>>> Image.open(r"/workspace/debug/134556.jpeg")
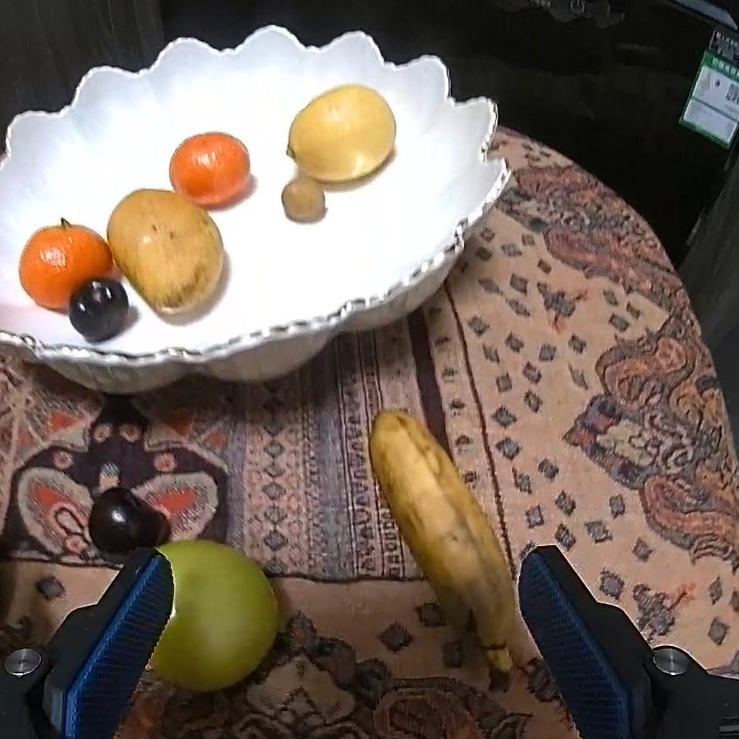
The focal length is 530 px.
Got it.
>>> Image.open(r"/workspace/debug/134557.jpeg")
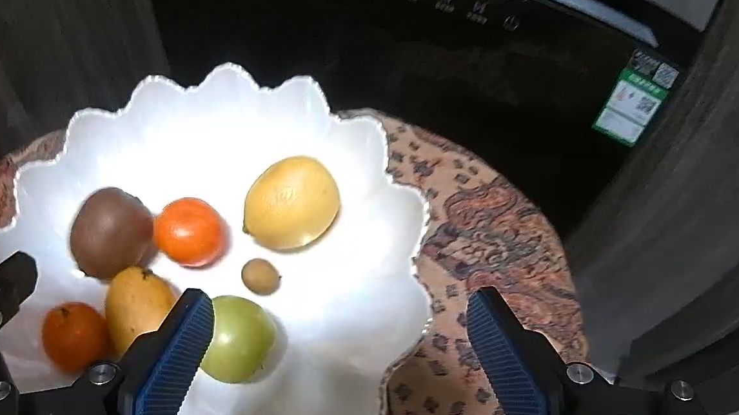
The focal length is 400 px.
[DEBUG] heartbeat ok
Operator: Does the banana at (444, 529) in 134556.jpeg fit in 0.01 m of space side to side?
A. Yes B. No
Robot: B
